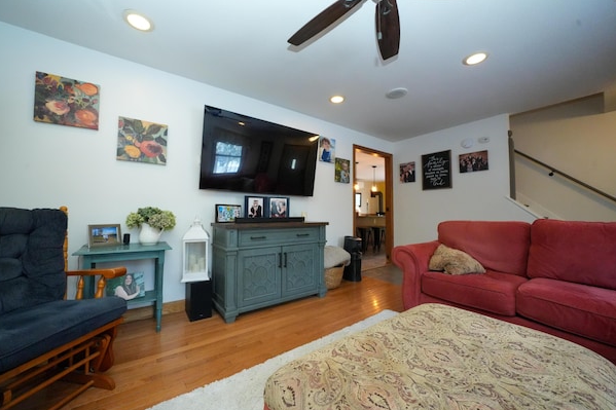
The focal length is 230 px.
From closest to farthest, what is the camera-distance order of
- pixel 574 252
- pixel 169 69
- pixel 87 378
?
pixel 87 378 → pixel 574 252 → pixel 169 69

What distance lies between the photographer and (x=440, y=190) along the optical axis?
4.03 meters

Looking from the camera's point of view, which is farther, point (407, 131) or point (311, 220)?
point (407, 131)

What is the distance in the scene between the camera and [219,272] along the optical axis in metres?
2.28

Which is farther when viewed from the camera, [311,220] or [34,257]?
[311,220]

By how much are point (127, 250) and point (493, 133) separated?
4693 mm

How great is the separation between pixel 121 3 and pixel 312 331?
279 cm

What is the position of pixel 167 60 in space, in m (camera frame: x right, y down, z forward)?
(-1.32, -1.36, 2.08)

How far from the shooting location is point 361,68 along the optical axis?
2.22 m

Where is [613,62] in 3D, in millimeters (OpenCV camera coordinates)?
(2828, -1332, 2200)

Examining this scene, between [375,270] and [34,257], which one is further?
[375,270]

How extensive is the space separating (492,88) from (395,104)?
3.34ft

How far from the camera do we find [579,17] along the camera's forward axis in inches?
65.8

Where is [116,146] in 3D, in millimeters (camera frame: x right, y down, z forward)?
(-1753, -540, 2040)

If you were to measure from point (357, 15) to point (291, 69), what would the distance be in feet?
2.71

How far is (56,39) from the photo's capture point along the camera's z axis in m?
1.82

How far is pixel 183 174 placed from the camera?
2.38 m

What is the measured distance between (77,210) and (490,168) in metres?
4.97

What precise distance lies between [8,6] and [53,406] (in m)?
2.53

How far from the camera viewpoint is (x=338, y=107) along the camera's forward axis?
3104 millimetres

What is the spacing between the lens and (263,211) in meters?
2.85

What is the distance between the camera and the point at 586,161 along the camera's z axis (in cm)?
334

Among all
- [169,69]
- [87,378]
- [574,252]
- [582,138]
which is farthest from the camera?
[582,138]
